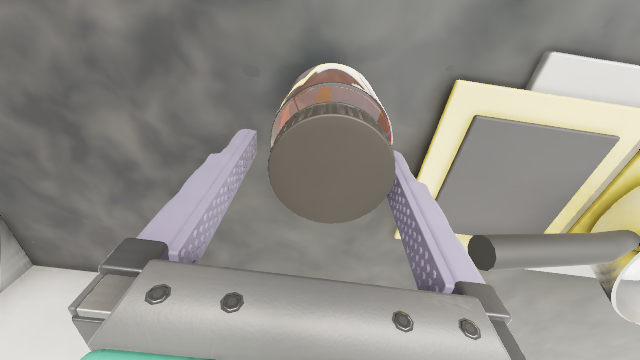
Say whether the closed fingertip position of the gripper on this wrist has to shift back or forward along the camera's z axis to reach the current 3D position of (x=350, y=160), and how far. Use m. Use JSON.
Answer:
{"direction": "back", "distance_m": 0.055}

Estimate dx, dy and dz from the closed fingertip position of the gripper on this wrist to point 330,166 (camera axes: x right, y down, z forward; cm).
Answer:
(0.5, 1.2, -5.3)

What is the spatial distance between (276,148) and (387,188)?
0.175 feet

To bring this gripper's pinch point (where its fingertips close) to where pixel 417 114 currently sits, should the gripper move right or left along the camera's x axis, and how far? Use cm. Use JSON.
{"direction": "right", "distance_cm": 7.6}

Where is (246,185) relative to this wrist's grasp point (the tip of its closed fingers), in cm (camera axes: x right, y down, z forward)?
(-6.9, 2.3, 7.5)

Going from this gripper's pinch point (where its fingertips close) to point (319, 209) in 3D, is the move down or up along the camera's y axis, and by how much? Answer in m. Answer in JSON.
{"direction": "down", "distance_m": 0.033}

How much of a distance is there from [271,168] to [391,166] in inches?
2.08

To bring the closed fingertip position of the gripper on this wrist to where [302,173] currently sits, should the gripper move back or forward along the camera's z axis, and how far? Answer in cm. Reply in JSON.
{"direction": "back", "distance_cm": 5.1}

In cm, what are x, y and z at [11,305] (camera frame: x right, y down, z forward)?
(-32.4, 13.2, 27.2)

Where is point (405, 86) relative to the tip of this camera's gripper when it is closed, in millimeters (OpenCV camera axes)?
(63, -51, 23)

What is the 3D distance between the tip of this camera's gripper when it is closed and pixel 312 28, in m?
0.08

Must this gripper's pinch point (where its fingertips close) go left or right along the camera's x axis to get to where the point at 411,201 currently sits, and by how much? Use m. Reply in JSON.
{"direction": "right", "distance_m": 0.041}

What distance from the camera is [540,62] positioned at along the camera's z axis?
0.18m

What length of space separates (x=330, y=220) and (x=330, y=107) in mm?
55

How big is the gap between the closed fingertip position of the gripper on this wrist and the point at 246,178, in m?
0.10

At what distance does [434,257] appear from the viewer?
0.09 metres

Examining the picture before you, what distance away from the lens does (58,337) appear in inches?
9.99

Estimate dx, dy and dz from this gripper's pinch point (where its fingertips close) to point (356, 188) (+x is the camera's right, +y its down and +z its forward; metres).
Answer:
(0.017, 0.022, -0.048)

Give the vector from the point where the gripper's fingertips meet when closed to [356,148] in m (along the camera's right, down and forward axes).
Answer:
(0.015, 0.005, -0.058)

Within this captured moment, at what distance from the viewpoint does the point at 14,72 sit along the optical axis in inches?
7.65
